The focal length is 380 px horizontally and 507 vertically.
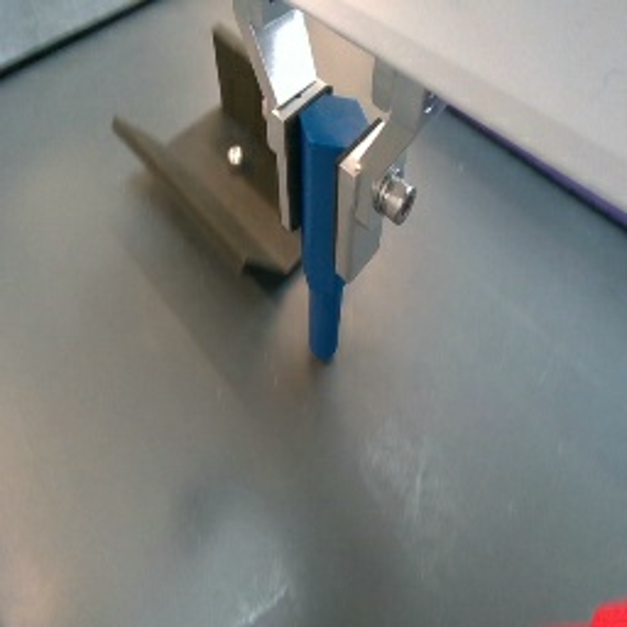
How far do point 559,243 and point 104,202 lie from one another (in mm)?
294

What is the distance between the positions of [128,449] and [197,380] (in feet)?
0.13

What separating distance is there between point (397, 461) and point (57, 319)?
0.628 ft

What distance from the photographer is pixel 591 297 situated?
0.732 ft

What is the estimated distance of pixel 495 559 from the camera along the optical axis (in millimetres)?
164

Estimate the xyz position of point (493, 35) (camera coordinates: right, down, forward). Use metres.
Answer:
(0.031, -0.035, 0.063)

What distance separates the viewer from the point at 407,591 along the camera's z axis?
6.26 inches

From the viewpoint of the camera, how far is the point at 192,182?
23.3 centimetres

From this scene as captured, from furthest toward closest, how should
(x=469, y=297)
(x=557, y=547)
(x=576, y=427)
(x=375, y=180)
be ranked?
(x=469, y=297)
(x=576, y=427)
(x=557, y=547)
(x=375, y=180)

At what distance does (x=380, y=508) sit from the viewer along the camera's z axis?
0.17 metres

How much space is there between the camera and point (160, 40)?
0.33m

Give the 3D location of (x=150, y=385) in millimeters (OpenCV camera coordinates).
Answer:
(-80, 28, 196)

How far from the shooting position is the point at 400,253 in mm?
235

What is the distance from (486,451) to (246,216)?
0.17 meters

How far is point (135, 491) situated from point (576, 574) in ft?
0.64

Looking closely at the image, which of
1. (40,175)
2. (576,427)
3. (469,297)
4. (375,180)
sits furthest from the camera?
(40,175)

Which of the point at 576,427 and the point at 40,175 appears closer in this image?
the point at 576,427

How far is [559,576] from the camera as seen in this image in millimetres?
162

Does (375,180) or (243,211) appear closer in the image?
(375,180)

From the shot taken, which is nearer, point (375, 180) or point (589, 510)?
point (375, 180)

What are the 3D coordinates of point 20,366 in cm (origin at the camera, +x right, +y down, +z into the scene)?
(-15.0, 2.1, 19.9)

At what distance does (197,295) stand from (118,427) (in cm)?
6.7

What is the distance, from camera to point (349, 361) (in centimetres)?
20.4
